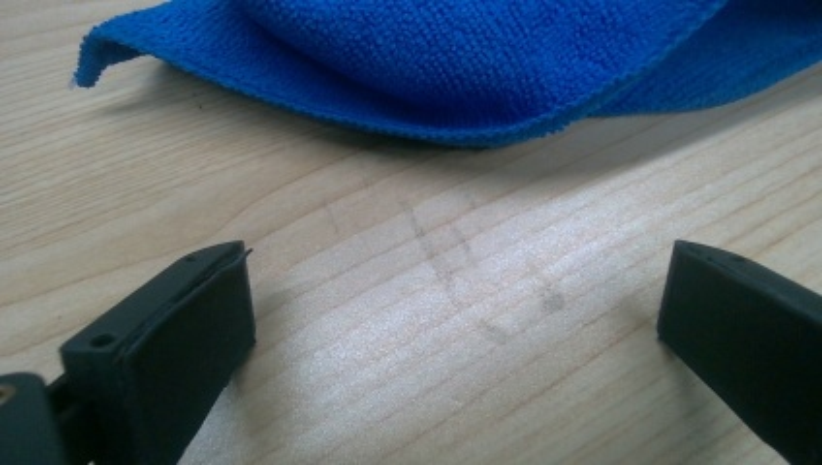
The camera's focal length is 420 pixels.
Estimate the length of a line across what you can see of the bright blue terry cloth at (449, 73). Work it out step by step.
Real size: about 21.4 cm
Endpoints: (76, 73), (790, 73)
Size in the image = 790 - 76 = 714 px
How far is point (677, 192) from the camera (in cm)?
11.3
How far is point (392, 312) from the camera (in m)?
0.098
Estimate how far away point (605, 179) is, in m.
0.115
